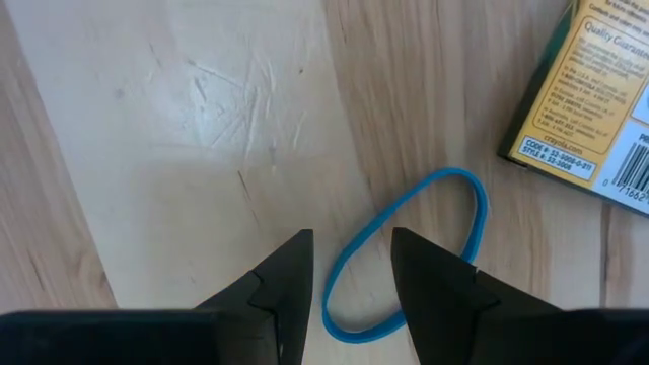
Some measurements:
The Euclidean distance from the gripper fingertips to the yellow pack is 3 in.
